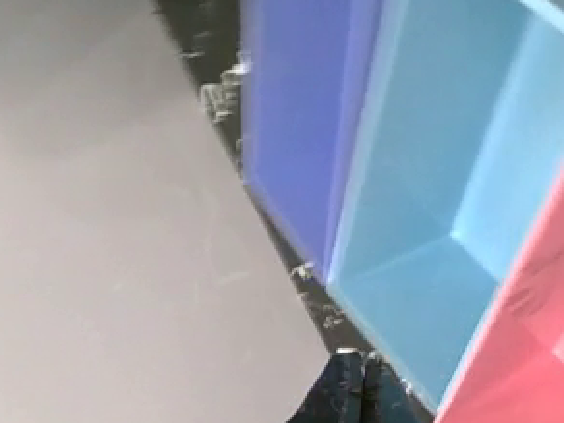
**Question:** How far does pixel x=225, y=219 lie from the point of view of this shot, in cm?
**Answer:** 54.6 cm.

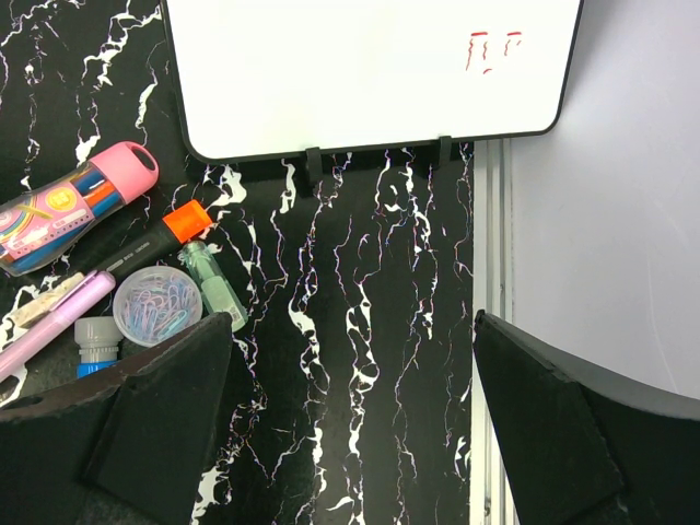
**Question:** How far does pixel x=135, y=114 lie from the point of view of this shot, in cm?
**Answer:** 38.7 cm.

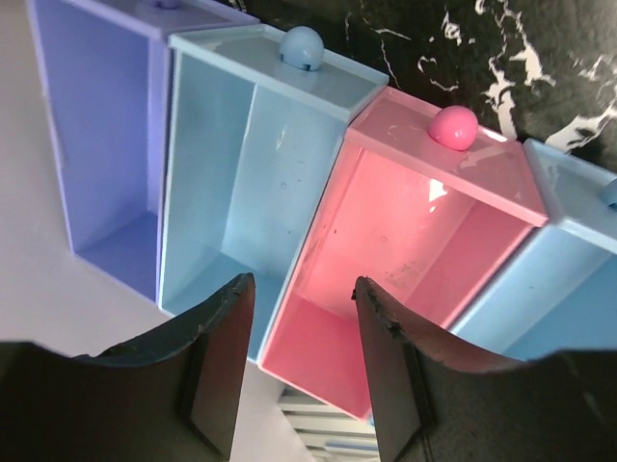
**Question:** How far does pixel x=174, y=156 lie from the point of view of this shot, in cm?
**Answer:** 17.6 cm.

